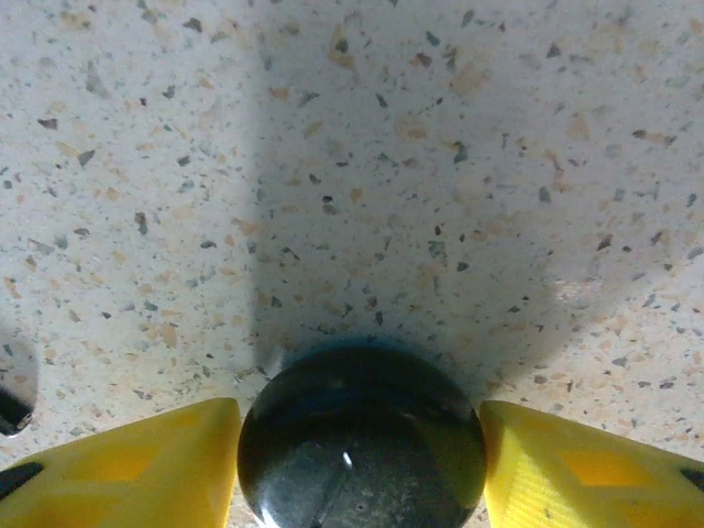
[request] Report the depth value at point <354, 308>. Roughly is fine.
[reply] Approximately 9cm.
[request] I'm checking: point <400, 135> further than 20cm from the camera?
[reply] No.
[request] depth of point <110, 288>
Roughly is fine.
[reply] Approximately 9cm.
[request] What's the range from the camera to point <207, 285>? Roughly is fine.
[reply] Approximately 8cm.
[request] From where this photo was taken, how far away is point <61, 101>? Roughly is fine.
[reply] Approximately 7cm.
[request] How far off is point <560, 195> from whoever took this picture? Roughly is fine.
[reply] Approximately 7cm.
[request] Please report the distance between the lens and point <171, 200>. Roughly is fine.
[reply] Approximately 8cm.
